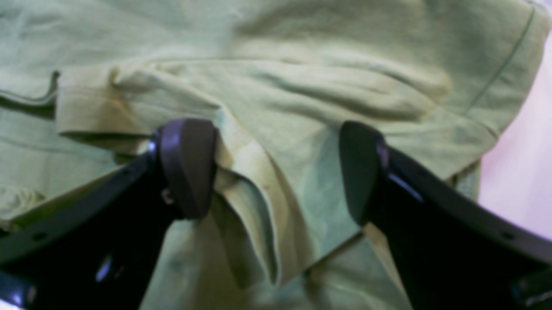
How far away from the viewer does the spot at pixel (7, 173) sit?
106 mm

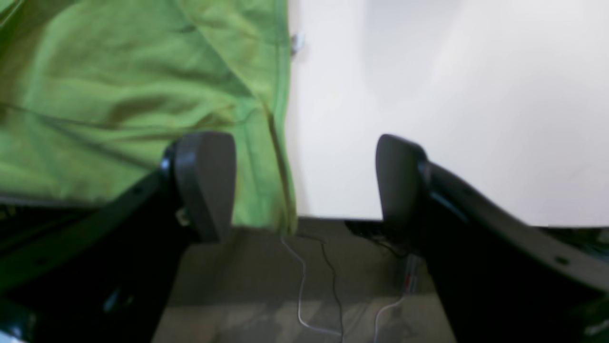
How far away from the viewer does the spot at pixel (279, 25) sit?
169 mm

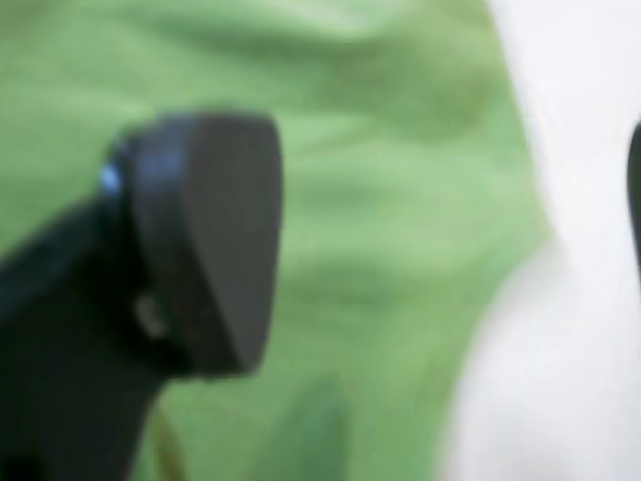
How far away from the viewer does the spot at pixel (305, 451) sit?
198 mm

